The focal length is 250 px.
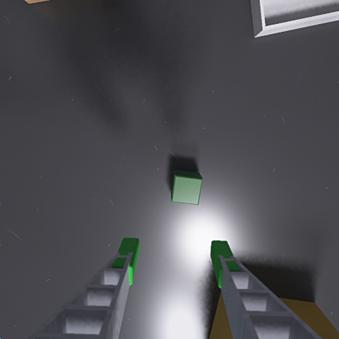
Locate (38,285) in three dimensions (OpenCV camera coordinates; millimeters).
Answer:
(-135, 119, 253)

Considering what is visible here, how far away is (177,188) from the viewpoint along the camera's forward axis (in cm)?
20.8

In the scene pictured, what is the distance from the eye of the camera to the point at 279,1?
0.198 meters

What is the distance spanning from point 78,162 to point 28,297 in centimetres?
15.6

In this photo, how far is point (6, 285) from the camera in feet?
0.828

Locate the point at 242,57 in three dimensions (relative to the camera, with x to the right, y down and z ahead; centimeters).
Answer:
(6.2, -9.5, 20.9)

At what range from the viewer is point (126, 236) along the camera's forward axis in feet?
0.797

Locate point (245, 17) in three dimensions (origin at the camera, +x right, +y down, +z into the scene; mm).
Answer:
(62, -124, 203)

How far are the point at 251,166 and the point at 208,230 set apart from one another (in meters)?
0.074

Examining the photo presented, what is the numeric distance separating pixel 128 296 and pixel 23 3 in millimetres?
282

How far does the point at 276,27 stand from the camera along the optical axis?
188 millimetres

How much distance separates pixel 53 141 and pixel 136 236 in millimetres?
118

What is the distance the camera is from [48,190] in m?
0.232

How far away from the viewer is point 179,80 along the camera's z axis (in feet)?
0.697

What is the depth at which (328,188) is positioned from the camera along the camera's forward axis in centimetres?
23.5

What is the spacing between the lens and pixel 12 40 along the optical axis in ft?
0.668
